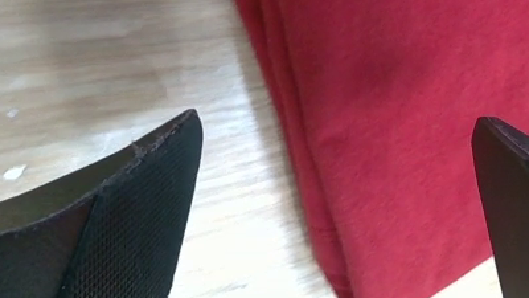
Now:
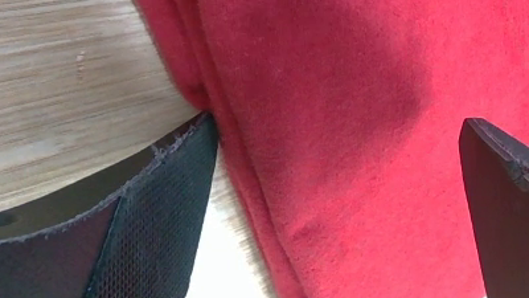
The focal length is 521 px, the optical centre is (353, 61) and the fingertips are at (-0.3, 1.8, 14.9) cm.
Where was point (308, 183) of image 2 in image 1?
[340, 93]
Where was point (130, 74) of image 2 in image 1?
out of view
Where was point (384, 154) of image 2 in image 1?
[414, 83]
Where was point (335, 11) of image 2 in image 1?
out of view
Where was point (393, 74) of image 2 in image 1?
[429, 4]
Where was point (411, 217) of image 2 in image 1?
[435, 153]
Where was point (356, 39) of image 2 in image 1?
out of view
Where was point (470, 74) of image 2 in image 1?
[505, 22]
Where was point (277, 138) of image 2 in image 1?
[316, 41]
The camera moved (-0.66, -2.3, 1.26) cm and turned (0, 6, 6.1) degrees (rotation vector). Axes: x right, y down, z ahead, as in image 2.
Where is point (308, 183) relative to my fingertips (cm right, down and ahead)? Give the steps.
Match in image 1: (340, 93)
Lens distortion: small
Corrected for the turn = (340, 93) rotated by (0, -6, -6.1) degrees = (289, 97)
Parallax in y = 97 - 183 = -86 px
Pixels from centre = 97 - 61 = 36 px
Depth = (focal length * move down - pixels from centre * move ahead) / parallax = (521 * (-2.3) - 36 * 1.26) / (-86) = (-1198.3 - 45.36) / (-86) = -1243.66 / (-86) = 14.5 cm
Right of the camera = (x - centre x) * depth / focal length = (308 - 353) * 14.5 / 521 = -1.3 cm
Down from the camera = (y - centre y) * depth / focal length = (183 - 61) * 14.5 / 521 = 3.4 cm
Offset = (right, down, depth) - fingertips = (-1.3, 3.4, 14.5) - (-0.3, 1.8, 14.9) = (-1.0, 1.6, -0.4) cm
If I closed now, would that point be between the fingertips? yes
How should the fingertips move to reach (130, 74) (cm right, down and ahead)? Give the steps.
Match in image 1: out of view, so can't triangulate
Depth by eye: about 13.4 cm
Right of the camera = (x - centre x) * depth / focal length = (130 - 353) * 13.4 / 521 = -5.7 cm
Down from the camera = (y - centre y) * depth / focal length = (74 - 61) * 13.4 / 521 = 0.3 cm
Offset = (right, down, depth) - fingertips = (-5.7, 0.3, 13.4) - (-0.3, 1.8, 14.9) = (-5.4, -1.5, -1.5) cm
If I closed now, would that point be between the fingertips? no
